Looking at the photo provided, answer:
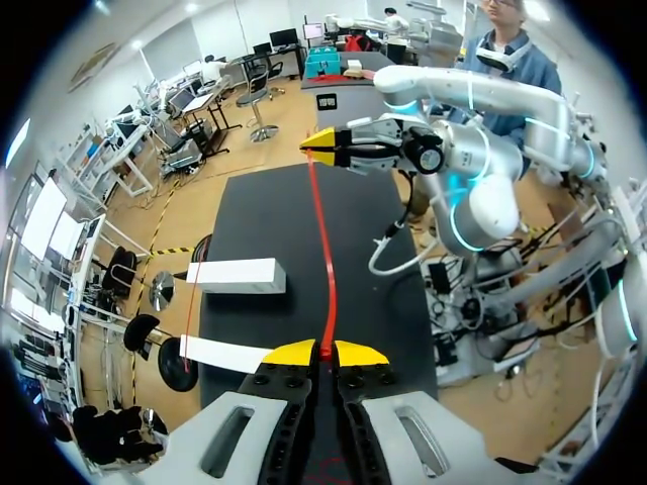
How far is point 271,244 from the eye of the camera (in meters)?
0.67

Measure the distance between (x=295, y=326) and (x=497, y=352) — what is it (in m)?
1.05

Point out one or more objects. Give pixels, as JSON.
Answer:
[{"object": "thin red tape", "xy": [326, 254]}]

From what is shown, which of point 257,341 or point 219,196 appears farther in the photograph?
point 219,196

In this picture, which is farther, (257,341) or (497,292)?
(497,292)

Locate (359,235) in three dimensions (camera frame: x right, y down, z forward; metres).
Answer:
(0.096, -0.045, 0.658)

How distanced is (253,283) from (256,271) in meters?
0.03

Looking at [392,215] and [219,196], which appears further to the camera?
[219,196]

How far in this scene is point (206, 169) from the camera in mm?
2134

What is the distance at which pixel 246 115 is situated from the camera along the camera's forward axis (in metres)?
2.67

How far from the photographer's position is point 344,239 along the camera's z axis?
656 mm

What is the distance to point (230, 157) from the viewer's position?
2.17 meters

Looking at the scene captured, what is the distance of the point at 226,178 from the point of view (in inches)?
78.38

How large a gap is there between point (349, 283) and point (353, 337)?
0.502 ft

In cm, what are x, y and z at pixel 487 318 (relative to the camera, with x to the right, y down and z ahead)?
(96.3, 41.4, 98.3)

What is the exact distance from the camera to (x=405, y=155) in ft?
0.92

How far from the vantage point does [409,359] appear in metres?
0.48

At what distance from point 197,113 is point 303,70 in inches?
92.14
